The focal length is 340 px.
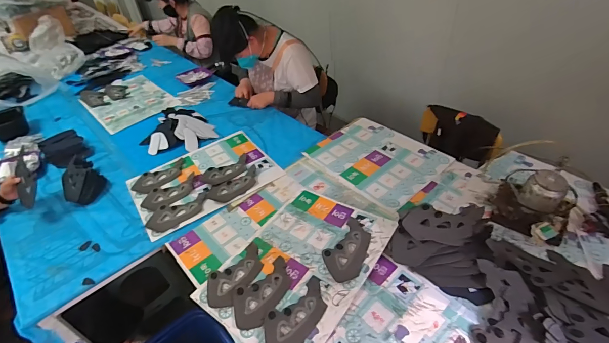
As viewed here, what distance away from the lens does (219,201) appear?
49.58 inches

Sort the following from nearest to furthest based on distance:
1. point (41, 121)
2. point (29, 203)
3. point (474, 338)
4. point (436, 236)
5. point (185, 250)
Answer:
1. point (474, 338)
2. point (436, 236)
3. point (185, 250)
4. point (29, 203)
5. point (41, 121)

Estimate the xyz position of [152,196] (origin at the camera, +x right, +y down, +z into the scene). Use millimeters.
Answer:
(-593, 98, 1309)

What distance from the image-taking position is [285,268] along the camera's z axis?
1.018 m

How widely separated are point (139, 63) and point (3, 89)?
31.63 inches

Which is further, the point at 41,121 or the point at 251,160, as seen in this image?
the point at 41,121

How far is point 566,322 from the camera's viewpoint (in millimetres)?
816

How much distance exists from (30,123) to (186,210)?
51.28 inches

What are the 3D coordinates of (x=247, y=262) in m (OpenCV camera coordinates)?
(-0.179, 0.285, 1.047)

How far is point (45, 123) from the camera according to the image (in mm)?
1868

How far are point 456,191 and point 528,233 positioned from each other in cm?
26.4

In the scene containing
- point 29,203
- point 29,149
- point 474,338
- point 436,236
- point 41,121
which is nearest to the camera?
point 474,338

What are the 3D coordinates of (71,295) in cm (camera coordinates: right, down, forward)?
(-72.0, 38.2, 103.5)

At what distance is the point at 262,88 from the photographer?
6.136 ft

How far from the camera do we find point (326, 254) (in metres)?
1.036

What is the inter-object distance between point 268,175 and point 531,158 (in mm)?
1089

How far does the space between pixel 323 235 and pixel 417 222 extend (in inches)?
11.64

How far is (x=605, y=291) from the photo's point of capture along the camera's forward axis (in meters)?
0.935

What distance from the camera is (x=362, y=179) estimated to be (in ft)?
4.260

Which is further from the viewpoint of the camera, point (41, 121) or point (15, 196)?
point (41, 121)

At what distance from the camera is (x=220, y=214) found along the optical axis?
1213 millimetres

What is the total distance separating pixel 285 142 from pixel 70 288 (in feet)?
3.140

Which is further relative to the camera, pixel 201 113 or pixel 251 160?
pixel 201 113
